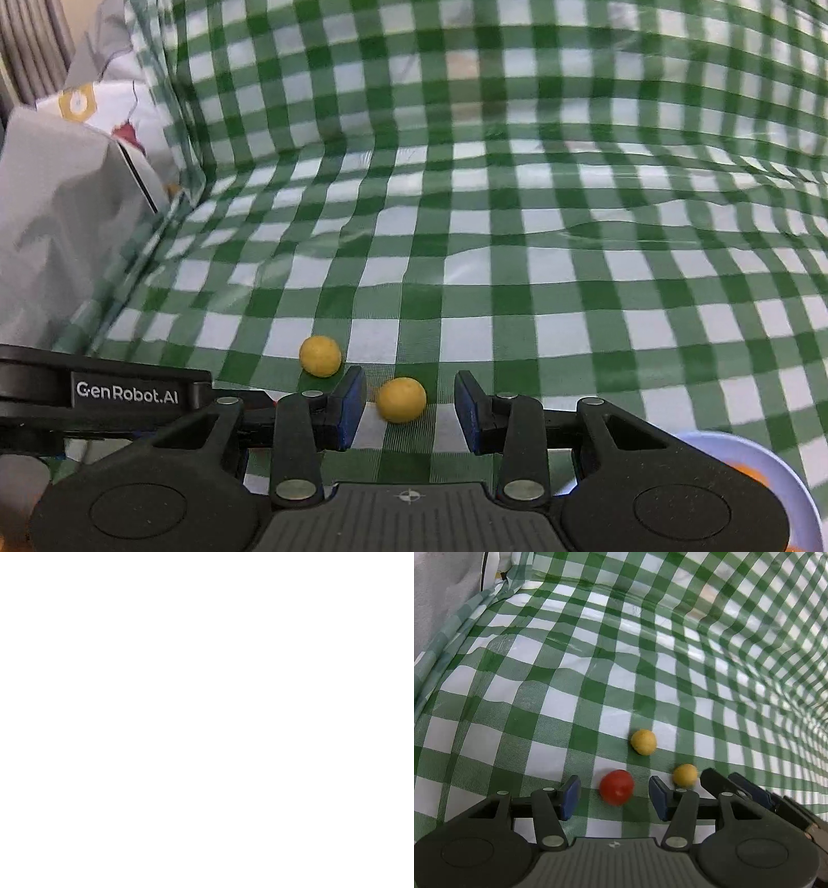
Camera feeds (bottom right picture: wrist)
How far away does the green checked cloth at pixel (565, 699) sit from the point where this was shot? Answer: 21 cm.
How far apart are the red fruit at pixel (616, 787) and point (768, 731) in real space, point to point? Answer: 34 cm.
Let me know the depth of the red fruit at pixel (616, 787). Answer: 17 cm.
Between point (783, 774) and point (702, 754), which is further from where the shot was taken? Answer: Point (783, 774).
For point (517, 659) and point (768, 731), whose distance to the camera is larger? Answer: Point (768, 731).
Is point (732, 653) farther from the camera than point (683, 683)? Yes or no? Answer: Yes.
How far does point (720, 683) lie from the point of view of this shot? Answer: 34 cm.
